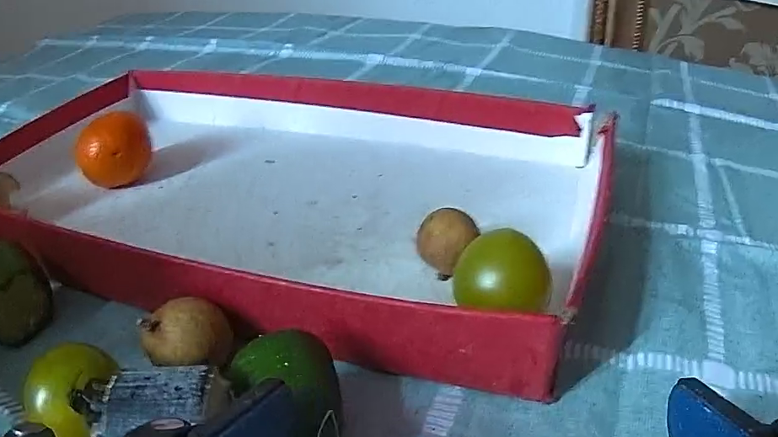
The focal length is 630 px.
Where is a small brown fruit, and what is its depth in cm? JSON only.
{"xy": [443, 235], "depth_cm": 24.0}
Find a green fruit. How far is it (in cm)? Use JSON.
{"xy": [504, 269], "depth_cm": 20.7}
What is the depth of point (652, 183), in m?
0.340
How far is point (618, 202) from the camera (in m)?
0.318
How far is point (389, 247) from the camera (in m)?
0.266
